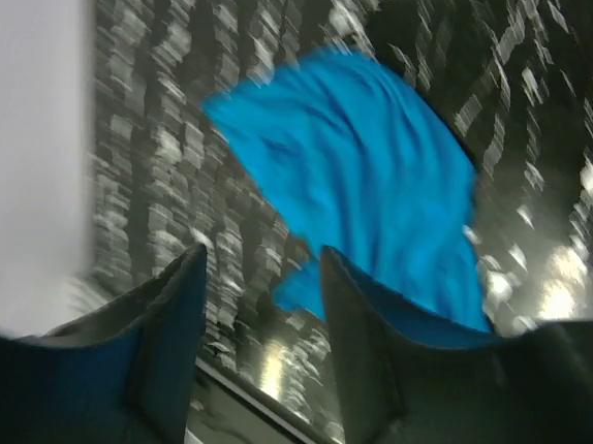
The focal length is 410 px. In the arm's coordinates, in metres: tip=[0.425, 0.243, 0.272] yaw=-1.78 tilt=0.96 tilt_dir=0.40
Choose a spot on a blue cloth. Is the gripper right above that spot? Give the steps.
Blue cloth: at (367, 176)
Where the gripper would land: (451, 192)
Error right in the image ≈ -0.070 m
Error up in the image ≈ 0.012 m
Image right, in the arm's axes = (cos(yaw), sin(yaw)) = (cos(-1.78), sin(-1.78)) = (-0.208, -0.978)
Image up, in the arm's axes = (-sin(yaw), cos(yaw)) = (0.978, -0.208)
Move = error right × image right + error up × image up = -0.070 × (-0.208, -0.978) + 0.012 × (0.978, -0.208) = (0.026, 0.066) m
Goal = tip + move = (0.425, 0.243) + (0.026, 0.066) = (0.451, 0.309) m
Length of the move = √(0.026² + 0.066²) = 0.071 m
Lined up (within 0.02 m)? 0.071 ≥ 0.02, so no
